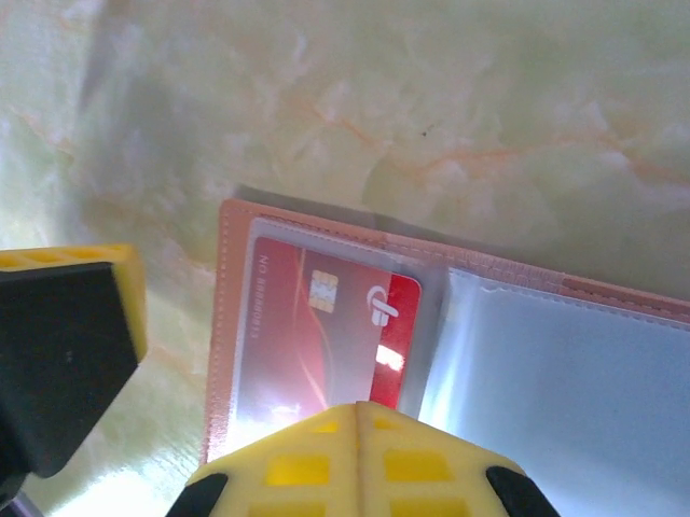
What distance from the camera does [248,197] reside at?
0.139m

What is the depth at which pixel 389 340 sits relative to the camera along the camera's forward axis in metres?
0.118

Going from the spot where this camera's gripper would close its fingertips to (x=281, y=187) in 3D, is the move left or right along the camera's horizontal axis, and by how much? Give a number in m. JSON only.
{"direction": "left", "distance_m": 0.022}

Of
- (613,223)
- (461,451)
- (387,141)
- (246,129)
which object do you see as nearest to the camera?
(461,451)

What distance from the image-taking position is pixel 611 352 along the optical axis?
3.60 inches

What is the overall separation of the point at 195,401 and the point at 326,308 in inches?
2.99

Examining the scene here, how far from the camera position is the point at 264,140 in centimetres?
13.3

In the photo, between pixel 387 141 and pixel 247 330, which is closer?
pixel 387 141

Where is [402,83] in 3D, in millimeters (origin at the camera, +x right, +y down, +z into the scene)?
(14, -46, 110)

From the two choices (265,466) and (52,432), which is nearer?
(265,466)

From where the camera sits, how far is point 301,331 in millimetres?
134

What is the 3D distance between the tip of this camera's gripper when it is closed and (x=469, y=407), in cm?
3.4

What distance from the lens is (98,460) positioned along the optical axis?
20.5cm

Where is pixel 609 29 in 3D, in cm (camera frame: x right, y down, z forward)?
(5.5, -4.8, 8.7)

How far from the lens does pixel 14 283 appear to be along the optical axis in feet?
0.305

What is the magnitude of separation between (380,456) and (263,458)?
19 millimetres

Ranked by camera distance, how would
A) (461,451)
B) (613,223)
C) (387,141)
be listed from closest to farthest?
(461,451)
(613,223)
(387,141)

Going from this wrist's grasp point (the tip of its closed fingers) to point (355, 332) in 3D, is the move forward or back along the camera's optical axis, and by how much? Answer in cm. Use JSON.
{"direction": "forward", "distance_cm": 3.1}

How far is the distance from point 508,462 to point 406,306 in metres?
0.054

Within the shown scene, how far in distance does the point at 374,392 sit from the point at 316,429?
47 millimetres

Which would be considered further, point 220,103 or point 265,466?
point 220,103

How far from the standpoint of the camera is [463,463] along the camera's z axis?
64mm

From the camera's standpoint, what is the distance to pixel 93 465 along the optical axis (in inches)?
8.22

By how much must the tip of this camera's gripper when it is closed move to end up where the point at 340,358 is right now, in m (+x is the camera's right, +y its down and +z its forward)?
(-0.004, -0.006, 0.035)

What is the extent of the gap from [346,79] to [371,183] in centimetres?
3.0

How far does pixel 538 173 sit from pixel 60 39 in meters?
0.202

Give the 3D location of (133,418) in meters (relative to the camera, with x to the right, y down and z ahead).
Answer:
(-0.096, 0.072, 0.187)
